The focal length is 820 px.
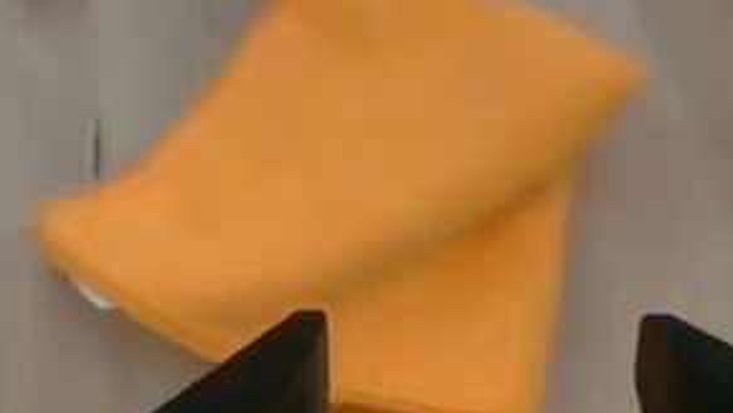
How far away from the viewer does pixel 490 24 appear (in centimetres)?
32.8

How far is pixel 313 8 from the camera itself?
33.4cm

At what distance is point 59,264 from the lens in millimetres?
292

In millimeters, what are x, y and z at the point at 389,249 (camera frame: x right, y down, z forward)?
(9, 15, 284)

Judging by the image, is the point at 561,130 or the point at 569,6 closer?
the point at 561,130

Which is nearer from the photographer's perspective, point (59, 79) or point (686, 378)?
point (686, 378)

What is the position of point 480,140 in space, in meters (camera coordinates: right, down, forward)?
(0.043, -0.024, 0.302)

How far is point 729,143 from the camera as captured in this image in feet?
1.10

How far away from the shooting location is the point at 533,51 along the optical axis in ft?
1.05

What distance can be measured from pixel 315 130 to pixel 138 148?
2.89 inches

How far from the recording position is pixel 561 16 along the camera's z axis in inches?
14.37

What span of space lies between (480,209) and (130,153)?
0.14 metres

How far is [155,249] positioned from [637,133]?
0.20 metres

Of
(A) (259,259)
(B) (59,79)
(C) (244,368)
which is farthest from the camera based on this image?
(B) (59,79)

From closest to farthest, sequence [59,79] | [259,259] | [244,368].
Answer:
[244,368] → [259,259] → [59,79]

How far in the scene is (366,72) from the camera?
321mm

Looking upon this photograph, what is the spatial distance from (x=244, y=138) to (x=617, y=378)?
16.2cm

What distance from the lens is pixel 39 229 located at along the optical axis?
29.6 cm

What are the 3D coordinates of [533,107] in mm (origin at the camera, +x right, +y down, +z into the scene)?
(64, -37, 307)

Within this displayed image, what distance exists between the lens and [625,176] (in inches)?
12.92

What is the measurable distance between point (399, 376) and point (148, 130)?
14.5 centimetres

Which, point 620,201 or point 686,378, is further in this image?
point 620,201

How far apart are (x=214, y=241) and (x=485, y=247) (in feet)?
0.31
